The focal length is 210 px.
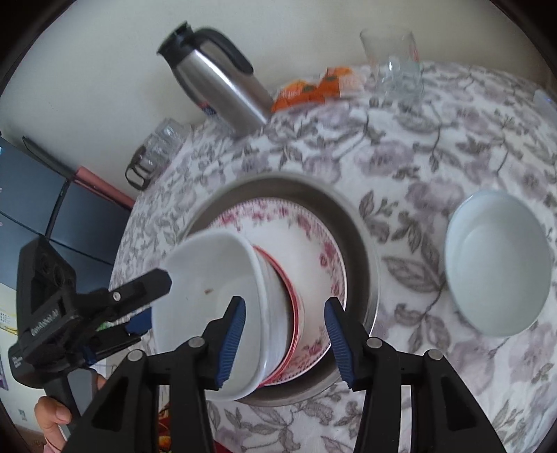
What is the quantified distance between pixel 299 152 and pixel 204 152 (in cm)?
29.9

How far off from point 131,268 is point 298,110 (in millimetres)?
569

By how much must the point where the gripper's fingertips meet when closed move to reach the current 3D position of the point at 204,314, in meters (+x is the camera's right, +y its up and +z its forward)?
(-0.063, -0.018, 0.026)

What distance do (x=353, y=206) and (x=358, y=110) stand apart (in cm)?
16.2

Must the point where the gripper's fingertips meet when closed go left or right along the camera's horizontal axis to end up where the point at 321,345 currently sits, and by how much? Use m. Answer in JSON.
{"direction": "right", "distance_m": 0.031}

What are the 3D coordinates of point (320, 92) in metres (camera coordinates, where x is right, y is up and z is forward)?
(0.065, 0.261, 0.293)

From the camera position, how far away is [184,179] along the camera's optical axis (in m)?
0.477

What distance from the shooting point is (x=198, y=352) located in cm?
6.9

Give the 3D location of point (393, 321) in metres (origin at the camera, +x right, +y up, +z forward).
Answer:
(0.102, -0.069, 0.169)

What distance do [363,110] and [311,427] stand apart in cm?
40.8

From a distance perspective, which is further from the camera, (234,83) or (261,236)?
(234,83)

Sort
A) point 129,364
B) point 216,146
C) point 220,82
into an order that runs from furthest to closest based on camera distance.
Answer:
point 216,146, point 220,82, point 129,364

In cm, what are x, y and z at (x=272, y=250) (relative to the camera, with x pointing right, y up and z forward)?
(-1.0, -0.5, 22.4)

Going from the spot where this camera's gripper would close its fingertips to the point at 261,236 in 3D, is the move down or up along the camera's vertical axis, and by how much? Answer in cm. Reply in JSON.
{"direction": "up", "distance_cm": 4.7}

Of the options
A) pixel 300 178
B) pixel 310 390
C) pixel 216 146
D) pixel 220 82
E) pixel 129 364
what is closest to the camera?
pixel 129 364

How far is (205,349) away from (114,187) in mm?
1764

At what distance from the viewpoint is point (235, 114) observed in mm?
351

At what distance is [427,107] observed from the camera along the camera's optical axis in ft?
0.692

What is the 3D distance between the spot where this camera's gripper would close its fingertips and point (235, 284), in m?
0.054

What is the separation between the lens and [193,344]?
0.239 feet

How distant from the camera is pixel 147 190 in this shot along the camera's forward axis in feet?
1.973

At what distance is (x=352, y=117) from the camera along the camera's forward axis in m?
0.263

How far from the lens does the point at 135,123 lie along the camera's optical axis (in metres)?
0.610

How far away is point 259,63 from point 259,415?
2.232 feet

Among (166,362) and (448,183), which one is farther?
(448,183)

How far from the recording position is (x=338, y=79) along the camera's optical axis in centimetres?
26.7

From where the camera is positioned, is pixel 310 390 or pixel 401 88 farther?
pixel 401 88
